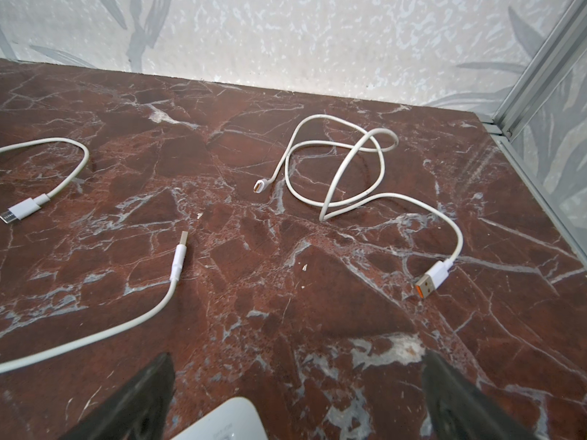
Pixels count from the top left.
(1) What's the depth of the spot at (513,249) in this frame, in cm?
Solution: about 22.1 centimetres
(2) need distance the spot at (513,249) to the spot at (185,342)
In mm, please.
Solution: about 279 millimetres
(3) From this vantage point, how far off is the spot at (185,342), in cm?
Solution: about 15.7 centimetres
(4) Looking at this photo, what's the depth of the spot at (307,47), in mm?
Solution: about 370 millimetres
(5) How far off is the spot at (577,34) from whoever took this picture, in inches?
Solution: about 12.2 inches
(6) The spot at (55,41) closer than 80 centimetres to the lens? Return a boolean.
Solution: true
